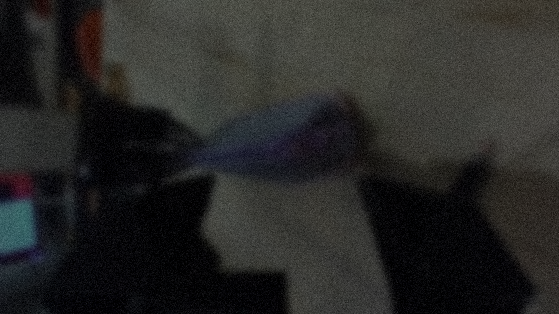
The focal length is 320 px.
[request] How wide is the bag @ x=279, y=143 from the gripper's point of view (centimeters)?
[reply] 7.5 centimetres
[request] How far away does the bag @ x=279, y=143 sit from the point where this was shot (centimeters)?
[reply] 24.9 centimetres
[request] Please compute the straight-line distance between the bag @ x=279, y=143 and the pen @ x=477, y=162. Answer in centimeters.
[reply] 14.2 centimetres
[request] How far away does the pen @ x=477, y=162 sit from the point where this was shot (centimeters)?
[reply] 22.5 centimetres
